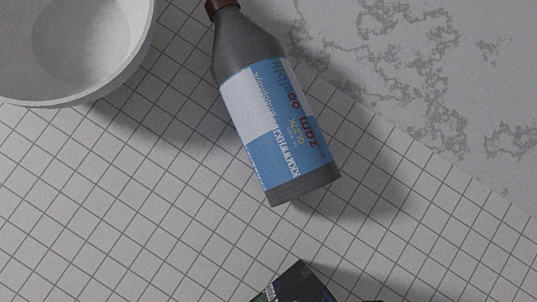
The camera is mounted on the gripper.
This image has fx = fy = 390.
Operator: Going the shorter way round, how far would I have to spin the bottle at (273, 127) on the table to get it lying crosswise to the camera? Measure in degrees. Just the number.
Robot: 66
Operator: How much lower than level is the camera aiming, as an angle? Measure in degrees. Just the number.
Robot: 82
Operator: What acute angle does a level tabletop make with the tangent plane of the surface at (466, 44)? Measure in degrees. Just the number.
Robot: 0
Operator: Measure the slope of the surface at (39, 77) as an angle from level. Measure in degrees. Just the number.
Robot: 49
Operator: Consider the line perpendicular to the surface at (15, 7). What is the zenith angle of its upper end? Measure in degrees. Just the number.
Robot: 53
